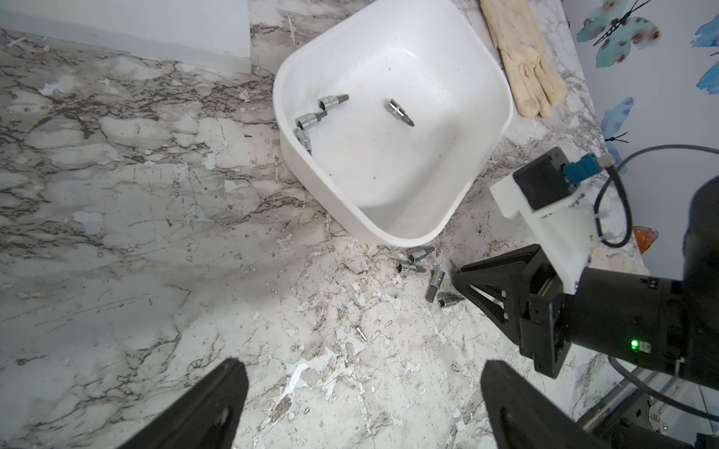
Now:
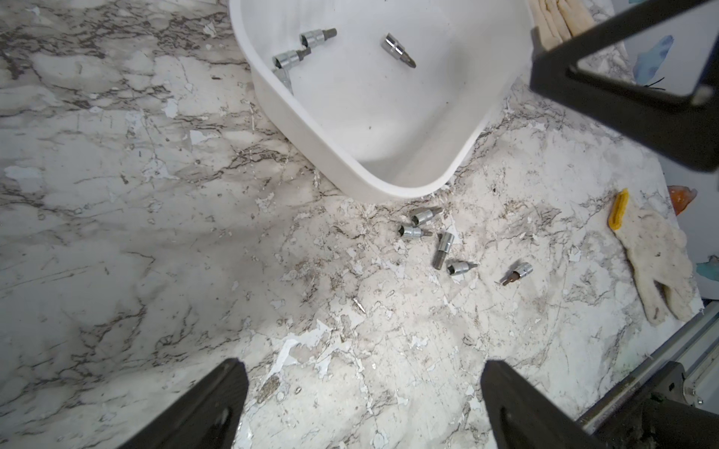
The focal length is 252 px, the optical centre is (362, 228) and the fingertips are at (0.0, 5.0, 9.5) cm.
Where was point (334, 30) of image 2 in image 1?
[346, 95]
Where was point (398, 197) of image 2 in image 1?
[396, 245]
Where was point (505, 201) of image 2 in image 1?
[489, 241]
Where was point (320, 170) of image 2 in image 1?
[331, 214]
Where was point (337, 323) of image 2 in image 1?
[342, 350]
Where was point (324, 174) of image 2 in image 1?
[334, 217]
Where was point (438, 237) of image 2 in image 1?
[430, 273]
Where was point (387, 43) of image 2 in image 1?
[390, 106]
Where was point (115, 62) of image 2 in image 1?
[166, 123]
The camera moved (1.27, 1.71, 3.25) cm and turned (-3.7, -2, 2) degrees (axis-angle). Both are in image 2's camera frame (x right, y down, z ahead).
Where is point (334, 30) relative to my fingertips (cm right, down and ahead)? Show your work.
Match in image 1: (346, 95)
Lens distortion: small
Without the rotation = (346, 95) rotated by (3.7, 2, -2) degrees = (349, 74)
Parallax in y = 74 − 30 = 44 px
Pixels from centre = 74 − 228 = -154 px
Depth = (focal length × move down − pixels from centre × move ahead) ÷ parallax = (252 × 1.71 − (-154) × 3.25) ÷ 44 = (430.92 − (-500.5)) ÷ 44 = 931.42 ÷ 44 = 21.2 cm
Right of the camera ≈ -2.4 cm
Down from the camera ≈ -15.7 cm
From the fingertips = (right, down, depth) − fingertips = (-2.4, -15.7, 21.2) − (0.0, 5.0, 9.5) = (-2.4, -20.7, 11.7) cm
Between the fingers? no
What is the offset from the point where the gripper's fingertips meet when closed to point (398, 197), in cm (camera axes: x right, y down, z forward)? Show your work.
Match in image 1: (396, 245)
Lens distortion: small, but non-square pixels can throw off triangulation
Depth ≈ 15.3 cm
Right of the camera = (x − centre x) × depth ÷ focal length = (398 − 362) × 15.3 ÷ 252 = 2.2 cm
Down from the camera = (y − centre y) × depth ÷ focal length = (197 − 228) × 15.3 ÷ 252 = -1.9 cm
From the fingertips = (right, down, depth) − fingertips = (2.2, -1.9, 15.3) − (0.0, 5.0, 9.5) = (2.2, -6.9, 5.8) cm
Between the fingers? no
